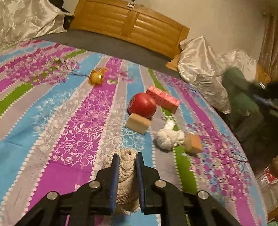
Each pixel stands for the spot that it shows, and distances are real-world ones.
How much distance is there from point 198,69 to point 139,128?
3.830 ft

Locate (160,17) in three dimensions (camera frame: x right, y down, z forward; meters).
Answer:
(0.302, -1.233, 1.460)

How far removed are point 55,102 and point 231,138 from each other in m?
0.690

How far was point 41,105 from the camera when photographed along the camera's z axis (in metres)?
0.262

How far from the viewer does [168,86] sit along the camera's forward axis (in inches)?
29.40

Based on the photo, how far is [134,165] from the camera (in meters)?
0.116

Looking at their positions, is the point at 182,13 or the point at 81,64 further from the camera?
the point at 182,13

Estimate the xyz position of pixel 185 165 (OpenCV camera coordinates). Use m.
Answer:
(0.113, 0.121, 0.296)

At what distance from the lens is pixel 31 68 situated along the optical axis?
0.383 m

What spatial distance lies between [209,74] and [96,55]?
106.0 cm

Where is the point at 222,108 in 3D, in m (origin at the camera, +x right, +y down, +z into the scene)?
(0.864, -0.067, 1.244)

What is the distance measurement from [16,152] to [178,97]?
26.09 inches

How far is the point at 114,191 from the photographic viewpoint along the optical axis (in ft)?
0.239

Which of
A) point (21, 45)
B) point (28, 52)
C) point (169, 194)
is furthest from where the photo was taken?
point (21, 45)

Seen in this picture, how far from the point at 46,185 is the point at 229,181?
17.16 inches

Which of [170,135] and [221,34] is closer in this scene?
[170,135]

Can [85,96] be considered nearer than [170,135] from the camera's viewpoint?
No

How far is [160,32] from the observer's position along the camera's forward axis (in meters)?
1.555

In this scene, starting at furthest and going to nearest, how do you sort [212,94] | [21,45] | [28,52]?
[212,94] → [21,45] → [28,52]

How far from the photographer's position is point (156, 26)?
1517mm

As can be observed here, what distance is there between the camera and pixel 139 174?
0.089 m

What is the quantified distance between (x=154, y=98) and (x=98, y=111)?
0.245 metres

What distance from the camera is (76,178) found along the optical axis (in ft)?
0.586
